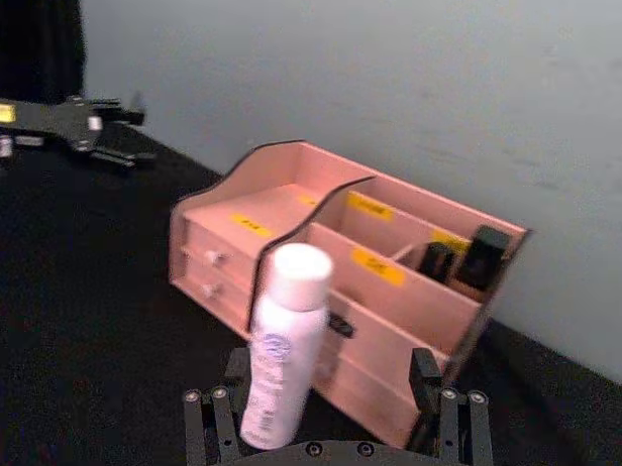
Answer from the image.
1. Answer this for the image: the spot at pixel (37, 265) closer to the camera than the spot at pixel (189, 378)?
Nope
2. From where the camera sits, does the spot at pixel (323, 37) lie nearer than the spot at pixel (459, 314)?
Nope
3. The spot at pixel (197, 73) — depth? Measure in cm. A rough figure will do.
70
4. Tell me the distance from the viewpoint to the spot at pixel (501, 430). Measure in cm. A rough figure will do.
32
5. How far back from the lens is the spot at pixel (605, 270)? Measure in cm. A rough figure will do.
40
6. Distance, the spot at pixel (605, 270) to the spot at pixel (189, 378)? Measure in cm. A rough figure will do.
42
7. What's the 3D distance the spot at pixel (323, 37) to the spot at pixel (459, 314)? Measure in cm. A rough figure will do.
41
